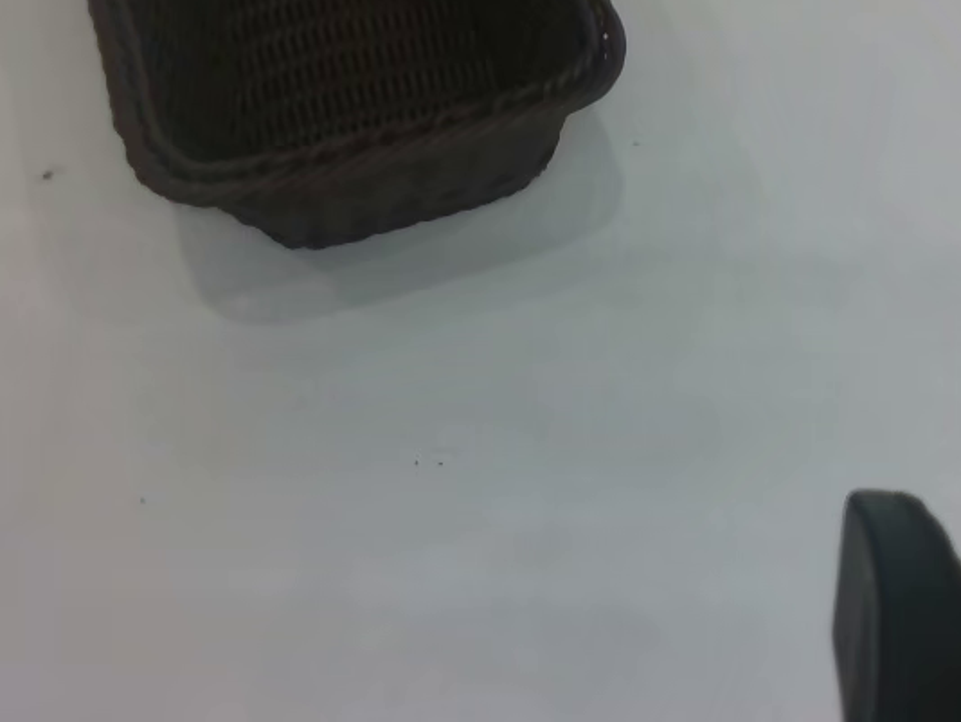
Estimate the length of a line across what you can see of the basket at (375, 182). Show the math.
True span ~ 20.3 cm
Edge pixels: (99, 53), (625, 53)
Span in the image = 625 - 99 = 526 px
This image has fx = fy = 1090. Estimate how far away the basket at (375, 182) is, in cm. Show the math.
Depth = focal length * true span / span in the image = 1090 * 20.3 / 526 = 42.1 cm
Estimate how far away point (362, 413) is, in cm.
46.6
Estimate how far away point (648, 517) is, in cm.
44.9
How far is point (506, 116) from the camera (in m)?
0.419
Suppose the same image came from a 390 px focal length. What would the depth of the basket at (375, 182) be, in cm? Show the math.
Depth = focal length * true span / span in the image = 390 * 20.3 / 526 = 15.1 cm
